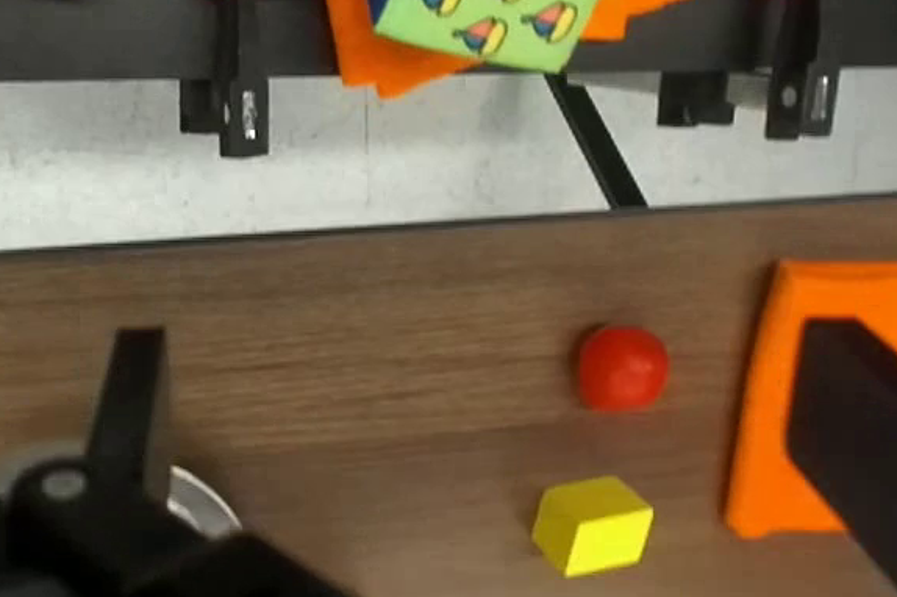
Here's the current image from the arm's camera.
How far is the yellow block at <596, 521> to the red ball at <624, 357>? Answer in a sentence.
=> Measured point to point, the yellow block at <596, 521> and the red ball at <624, 357> are 8 cm apart.
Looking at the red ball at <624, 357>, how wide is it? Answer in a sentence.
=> Side to side, the width of the red ball at <624, 357> is about 4 cm.
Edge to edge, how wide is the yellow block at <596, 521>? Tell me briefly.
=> For the yellow block at <596, 521>, the width is 6 cm.
